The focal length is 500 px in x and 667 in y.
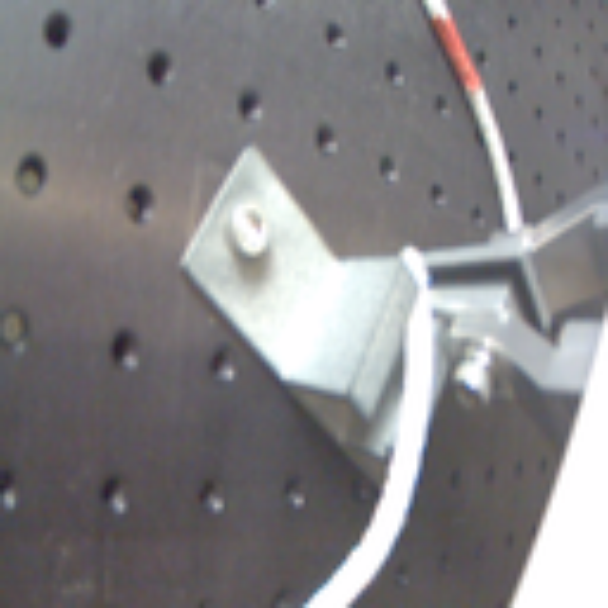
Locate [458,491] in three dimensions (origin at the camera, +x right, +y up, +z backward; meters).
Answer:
(0.055, -0.051, -0.173)

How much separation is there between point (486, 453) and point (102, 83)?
0.535 feet

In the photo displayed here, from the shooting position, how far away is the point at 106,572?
9.9cm

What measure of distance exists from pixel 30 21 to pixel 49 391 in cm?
5.9

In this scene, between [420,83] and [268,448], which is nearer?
[268,448]

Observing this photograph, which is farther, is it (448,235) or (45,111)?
(448,235)

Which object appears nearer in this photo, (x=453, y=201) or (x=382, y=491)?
(x=382, y=491)

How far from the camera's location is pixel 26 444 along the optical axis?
3.51 inches

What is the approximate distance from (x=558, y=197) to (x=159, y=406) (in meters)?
0.204

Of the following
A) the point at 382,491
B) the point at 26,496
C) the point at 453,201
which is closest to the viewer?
the point at 26,496

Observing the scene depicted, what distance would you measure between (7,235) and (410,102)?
0.121 metres

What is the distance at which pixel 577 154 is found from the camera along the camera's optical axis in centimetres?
23.9

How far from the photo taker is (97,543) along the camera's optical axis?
3.85 inches

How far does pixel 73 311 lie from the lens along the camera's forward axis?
0.095m

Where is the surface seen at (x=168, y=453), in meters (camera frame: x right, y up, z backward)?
(-0.032, -0.025, -0.108)

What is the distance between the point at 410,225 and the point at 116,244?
0.091 m

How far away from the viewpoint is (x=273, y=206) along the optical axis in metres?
0.121

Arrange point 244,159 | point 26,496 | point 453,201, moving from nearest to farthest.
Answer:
point 26,496 < point 244,159 < point 453,201

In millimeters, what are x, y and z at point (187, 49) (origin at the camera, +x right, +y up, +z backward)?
(-28, 46, -109)

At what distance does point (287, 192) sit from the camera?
12.3 centimetres

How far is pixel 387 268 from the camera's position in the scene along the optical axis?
115 mm

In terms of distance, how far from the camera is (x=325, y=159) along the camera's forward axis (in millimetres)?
134

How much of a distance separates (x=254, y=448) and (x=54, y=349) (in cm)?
5.2
